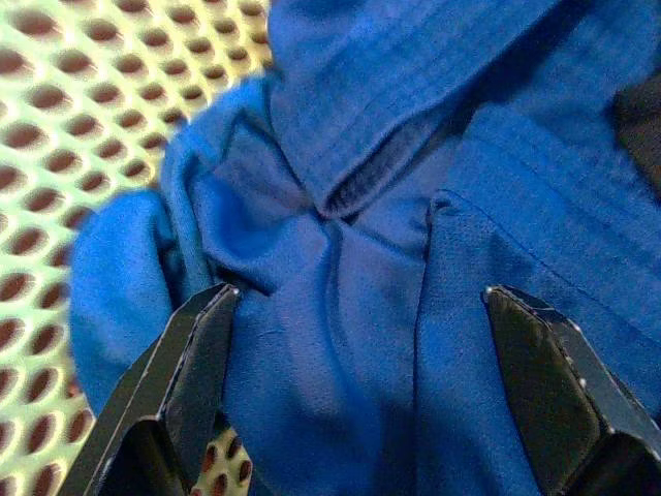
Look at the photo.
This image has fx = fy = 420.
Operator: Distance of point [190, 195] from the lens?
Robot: 11.4 centimeters
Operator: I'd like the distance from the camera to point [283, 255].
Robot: 10.8 centimeters
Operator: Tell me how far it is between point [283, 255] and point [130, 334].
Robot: 4.0 centimeters
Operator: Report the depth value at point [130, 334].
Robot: 9.5 centimeters
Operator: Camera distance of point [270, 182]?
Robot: 12.7 centimeters
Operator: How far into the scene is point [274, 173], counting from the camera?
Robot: 12.6 centimeters
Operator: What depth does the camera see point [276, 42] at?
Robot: 12.7 centimeters
